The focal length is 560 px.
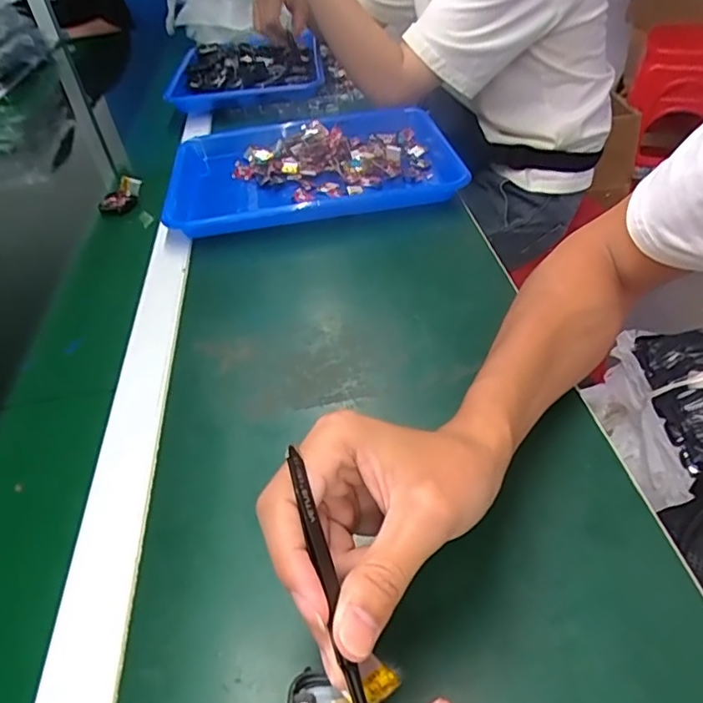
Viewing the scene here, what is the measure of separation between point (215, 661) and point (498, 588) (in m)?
0.15

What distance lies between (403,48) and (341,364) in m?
0.53

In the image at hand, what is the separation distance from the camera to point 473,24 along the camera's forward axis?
0.72 meters

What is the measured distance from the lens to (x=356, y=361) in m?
0.44

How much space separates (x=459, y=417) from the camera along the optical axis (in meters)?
0.30

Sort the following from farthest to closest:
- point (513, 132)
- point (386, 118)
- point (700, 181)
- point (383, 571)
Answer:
1. point (513, 132)
2. point (386, 118)
3. point (700, 181)
4. point (383, 571)

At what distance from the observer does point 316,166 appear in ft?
2.21

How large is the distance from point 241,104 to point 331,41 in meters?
0.16

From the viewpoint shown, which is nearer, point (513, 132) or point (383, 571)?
point (383, 571)

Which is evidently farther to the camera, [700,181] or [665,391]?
[665,391]

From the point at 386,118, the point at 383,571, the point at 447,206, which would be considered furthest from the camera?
the point at 386,118

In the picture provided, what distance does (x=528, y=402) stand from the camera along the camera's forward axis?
1.085 ft

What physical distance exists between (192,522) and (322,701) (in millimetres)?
149

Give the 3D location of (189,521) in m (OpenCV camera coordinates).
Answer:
(-0.100, 0.104, 0.343)

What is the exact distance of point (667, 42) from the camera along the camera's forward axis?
1483 millimetres

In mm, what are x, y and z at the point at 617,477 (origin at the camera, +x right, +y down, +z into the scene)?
(163, 78, 343)

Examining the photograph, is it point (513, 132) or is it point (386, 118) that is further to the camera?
point (513, 132)

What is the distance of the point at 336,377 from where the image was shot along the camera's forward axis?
1.399 feet

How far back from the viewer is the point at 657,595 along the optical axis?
290mm

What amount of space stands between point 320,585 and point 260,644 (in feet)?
0.34

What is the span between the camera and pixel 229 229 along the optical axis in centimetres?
59.4

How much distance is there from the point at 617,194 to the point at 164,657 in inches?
58.08

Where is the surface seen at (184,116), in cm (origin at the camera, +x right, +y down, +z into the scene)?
(-26.3, -36.9, 87.8)
